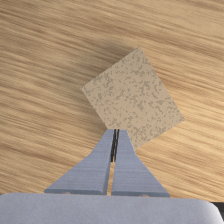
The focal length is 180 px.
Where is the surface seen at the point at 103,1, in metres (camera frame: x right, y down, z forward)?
(-0.011, -0.155, 0.254)

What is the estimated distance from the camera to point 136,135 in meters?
0.24

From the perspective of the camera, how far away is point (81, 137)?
297 mm

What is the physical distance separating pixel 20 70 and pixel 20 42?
4.2cm

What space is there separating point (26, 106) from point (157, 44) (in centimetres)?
22.5

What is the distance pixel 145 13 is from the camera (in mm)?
248

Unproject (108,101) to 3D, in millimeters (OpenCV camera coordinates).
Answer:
(-5, -15, 240)

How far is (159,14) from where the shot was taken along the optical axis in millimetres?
245

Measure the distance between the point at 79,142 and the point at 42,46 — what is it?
6.19 inches

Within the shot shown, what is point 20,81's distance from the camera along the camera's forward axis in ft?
0.97

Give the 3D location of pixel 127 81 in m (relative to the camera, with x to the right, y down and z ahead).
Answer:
(0.020, -0.040, 0.232)

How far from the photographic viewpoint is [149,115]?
0.23 metres

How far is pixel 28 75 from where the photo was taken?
29.1cm

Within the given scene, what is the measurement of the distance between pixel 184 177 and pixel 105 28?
260 millimetres

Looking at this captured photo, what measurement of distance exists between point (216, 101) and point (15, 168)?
0.35m

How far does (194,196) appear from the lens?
286mm

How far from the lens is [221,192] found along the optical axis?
277mm
